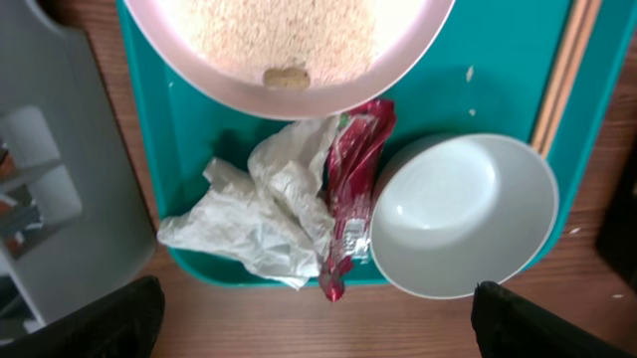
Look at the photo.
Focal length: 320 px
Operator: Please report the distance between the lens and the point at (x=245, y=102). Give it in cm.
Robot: 19.9cm from the camera.
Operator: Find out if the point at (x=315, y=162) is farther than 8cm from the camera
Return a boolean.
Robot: True
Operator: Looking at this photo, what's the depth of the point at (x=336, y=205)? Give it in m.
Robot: Around 0.228m.
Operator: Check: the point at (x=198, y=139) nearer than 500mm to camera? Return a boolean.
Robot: True
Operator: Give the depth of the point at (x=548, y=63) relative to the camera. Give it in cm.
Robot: It's roughly 21.3cm from the lens.
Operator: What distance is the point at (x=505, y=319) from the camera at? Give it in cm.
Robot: I'd estimate 8.0cm.
